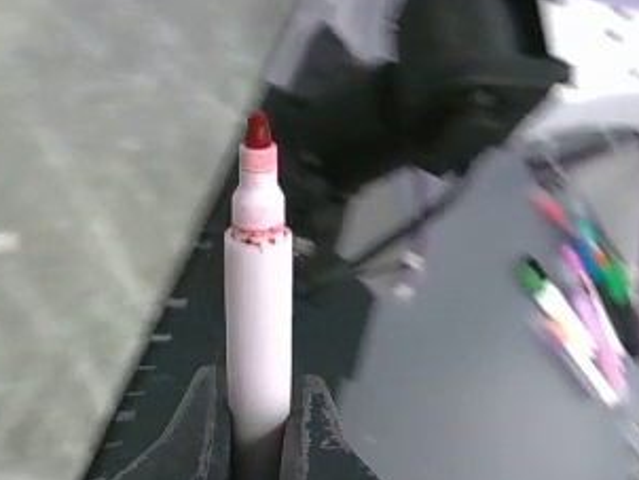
Of the red-tipped pen located at [257, 288] and the point at [354, 218], the one farther from the camera is the point at [354, 218].
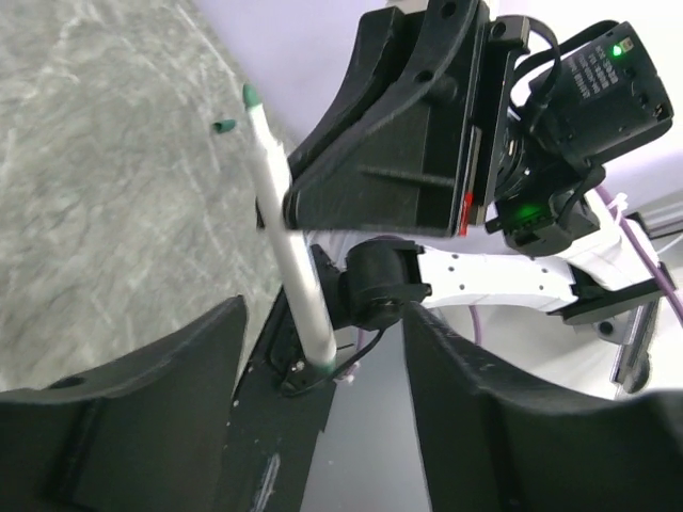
Of the point at [379, 416] and the point at [238, 208], the one farther from the camera is the point at [379, 416].
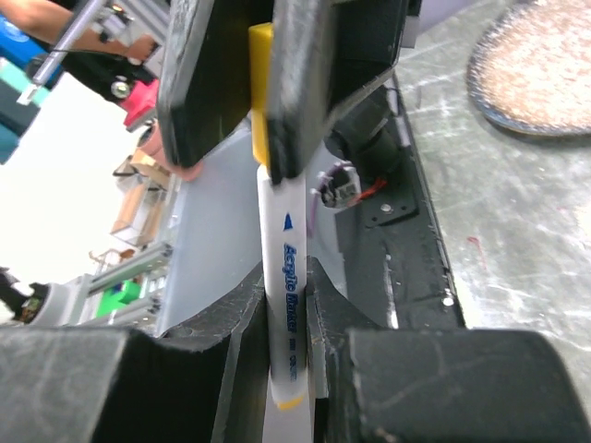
Of the point at [48, 165] and the white-barrelled pen located at [284, 278], the one farther from the camera is the point at [48, 165].
